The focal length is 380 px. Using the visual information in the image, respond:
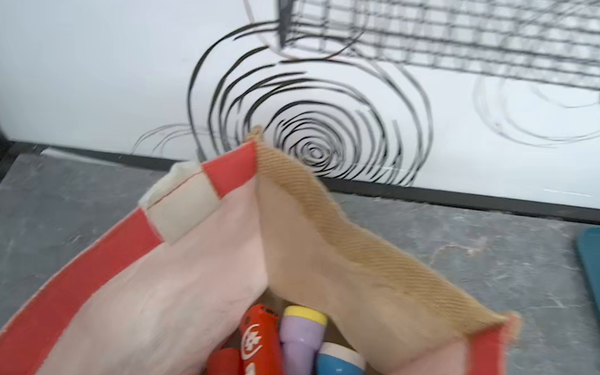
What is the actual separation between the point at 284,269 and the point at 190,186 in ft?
0.50

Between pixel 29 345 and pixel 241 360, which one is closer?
pixel 29 345

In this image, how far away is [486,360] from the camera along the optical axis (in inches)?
7.00

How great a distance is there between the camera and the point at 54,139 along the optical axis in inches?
22.26

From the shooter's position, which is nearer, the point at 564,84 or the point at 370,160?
the point at 564,84

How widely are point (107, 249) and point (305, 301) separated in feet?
0.67

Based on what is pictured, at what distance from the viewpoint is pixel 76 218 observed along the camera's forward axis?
0.48 metres

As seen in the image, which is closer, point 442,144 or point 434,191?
point 442,144

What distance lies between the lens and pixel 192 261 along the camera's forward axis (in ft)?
0.86

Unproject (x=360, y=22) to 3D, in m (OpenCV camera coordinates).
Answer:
(0.062, -0.154, 0.377)

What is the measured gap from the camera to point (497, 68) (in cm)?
38.7

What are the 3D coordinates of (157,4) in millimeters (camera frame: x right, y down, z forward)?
(-140, -171, 399)

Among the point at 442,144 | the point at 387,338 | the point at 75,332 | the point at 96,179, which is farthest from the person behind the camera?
the point at 96,179

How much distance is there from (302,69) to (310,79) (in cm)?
1.4

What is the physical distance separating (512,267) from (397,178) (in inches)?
7.39

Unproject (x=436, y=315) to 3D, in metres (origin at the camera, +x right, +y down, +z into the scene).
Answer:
(0.078, 0.069, 0.205)

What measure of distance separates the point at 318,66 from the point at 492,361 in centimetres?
33.2

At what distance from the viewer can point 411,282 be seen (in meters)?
0.20

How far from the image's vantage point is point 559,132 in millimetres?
434

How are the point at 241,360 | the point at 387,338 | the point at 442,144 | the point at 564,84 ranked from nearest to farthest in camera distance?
the point at 387,338 < the point at 241,360 < the point at 564,84 < the point at 442,144

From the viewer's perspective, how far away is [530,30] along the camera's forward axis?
0.35 meters

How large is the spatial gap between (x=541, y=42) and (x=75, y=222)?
1.801 ft

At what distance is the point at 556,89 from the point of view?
39.2 centimetres
